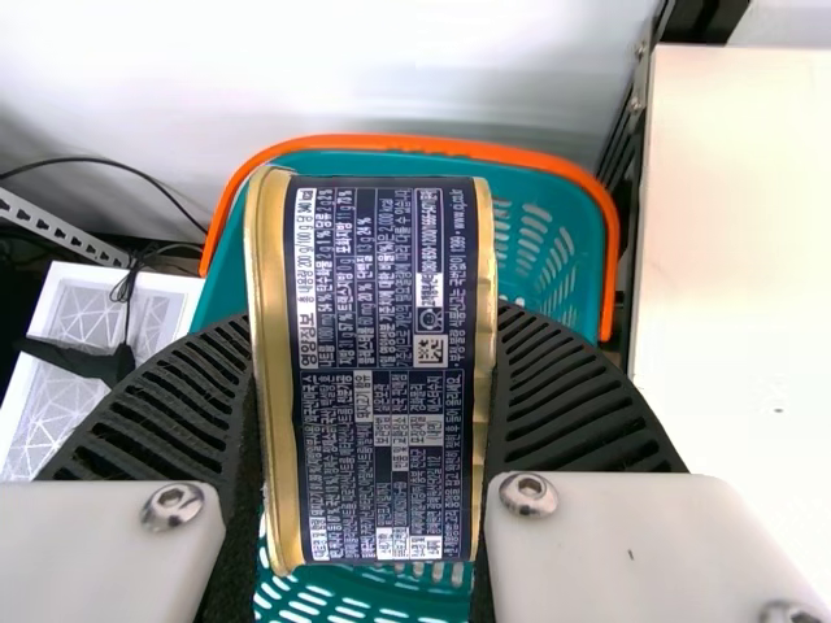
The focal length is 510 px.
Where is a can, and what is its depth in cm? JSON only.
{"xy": [370, 271], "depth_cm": 9.9}
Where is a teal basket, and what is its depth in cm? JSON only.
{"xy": [549, 234], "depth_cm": 40.1}
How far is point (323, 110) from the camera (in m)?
0.532
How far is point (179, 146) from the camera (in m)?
0.659
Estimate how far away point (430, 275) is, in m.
0.099
